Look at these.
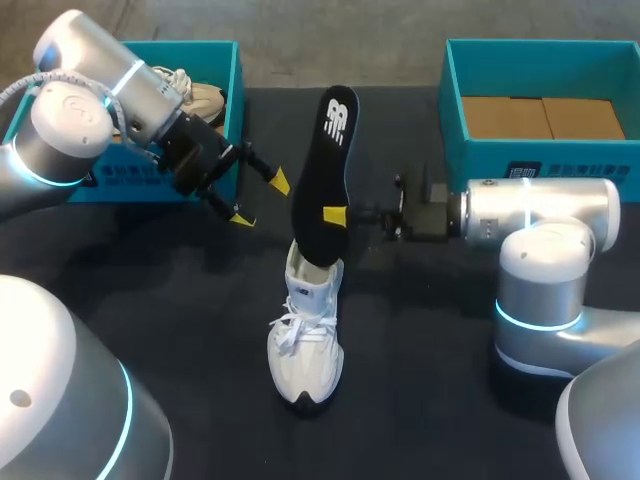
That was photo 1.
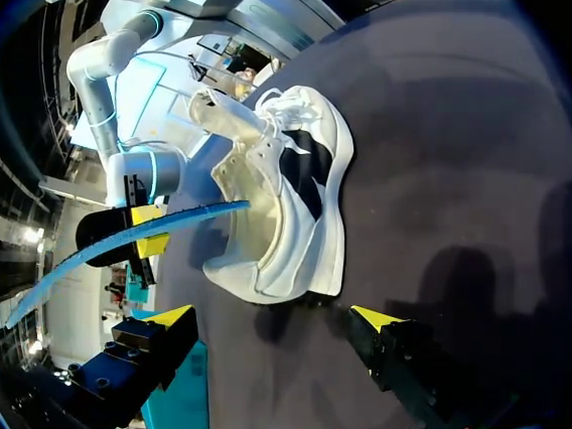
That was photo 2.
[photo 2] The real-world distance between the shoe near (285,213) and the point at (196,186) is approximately 567 mm.
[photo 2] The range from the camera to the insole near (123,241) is 94 mm.
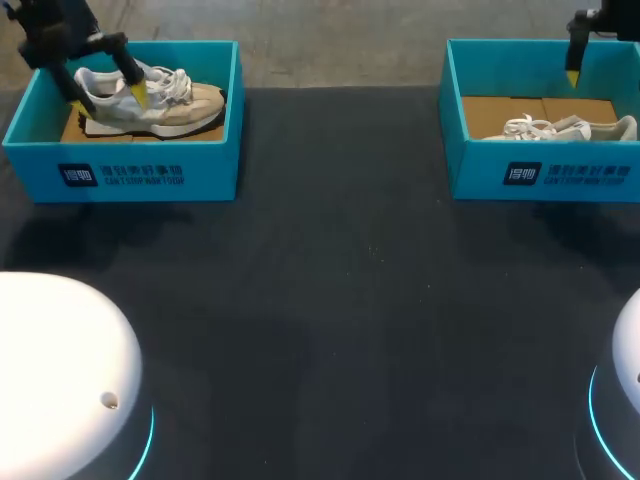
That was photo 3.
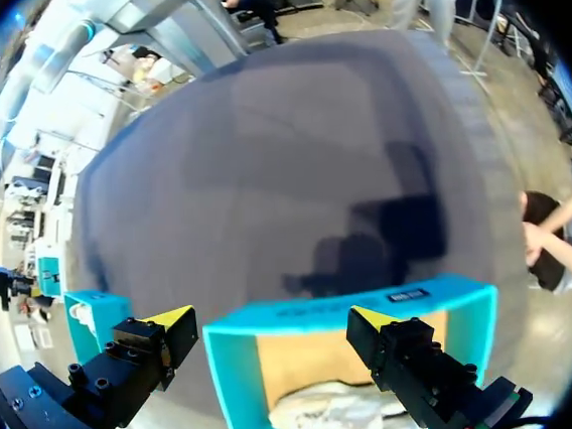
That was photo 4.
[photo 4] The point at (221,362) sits 233 mm from the camera.
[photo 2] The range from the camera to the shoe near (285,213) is 166 mm.
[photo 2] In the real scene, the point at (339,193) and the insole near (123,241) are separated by 209 mm, point to point.
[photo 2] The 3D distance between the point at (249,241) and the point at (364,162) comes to 147 mm.
